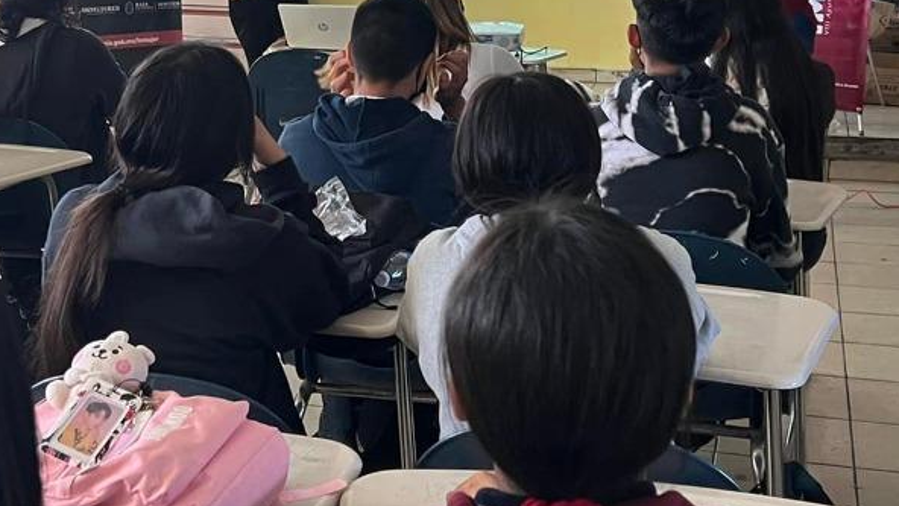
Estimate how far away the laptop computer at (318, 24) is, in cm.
455.9
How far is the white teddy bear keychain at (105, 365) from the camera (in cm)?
141.1
